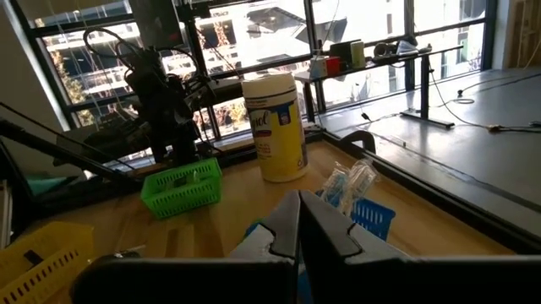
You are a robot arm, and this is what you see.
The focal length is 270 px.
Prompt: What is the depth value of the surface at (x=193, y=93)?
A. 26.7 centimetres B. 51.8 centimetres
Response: B. 51.8 centimetres

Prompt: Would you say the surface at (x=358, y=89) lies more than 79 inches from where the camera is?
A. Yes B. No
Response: A. Yes

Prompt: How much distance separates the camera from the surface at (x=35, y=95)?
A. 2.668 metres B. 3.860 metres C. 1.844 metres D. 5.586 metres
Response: A. 2.668 metres

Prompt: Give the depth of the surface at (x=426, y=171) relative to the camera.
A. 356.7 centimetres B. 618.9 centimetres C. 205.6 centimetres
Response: C. 205.6 centimetres

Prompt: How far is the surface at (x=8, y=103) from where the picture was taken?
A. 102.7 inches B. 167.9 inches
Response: A. 102.7 inches

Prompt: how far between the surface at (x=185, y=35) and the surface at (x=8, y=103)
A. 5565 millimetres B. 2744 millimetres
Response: B. 2744 millimetres

